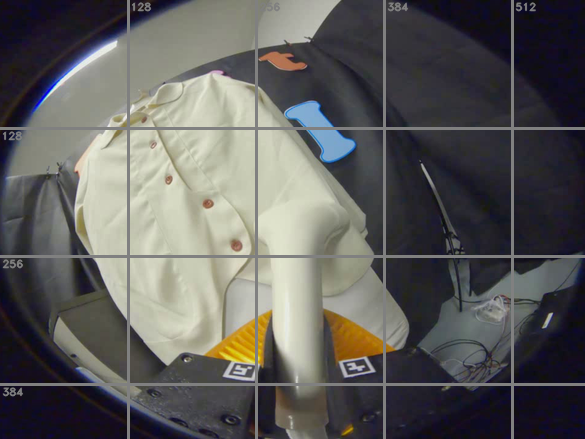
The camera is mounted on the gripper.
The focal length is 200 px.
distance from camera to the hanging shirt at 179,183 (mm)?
241 mm
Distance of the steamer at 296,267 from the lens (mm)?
132 mm
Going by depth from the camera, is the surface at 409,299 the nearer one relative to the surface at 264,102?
no
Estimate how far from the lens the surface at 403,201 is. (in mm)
615 mm
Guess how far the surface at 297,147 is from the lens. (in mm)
262 mm
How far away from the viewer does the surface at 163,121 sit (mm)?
268 mm
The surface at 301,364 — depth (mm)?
82 mm
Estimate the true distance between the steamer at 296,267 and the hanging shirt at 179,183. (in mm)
215 mm
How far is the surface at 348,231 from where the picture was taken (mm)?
230 mm
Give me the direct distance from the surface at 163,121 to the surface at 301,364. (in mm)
429 mm
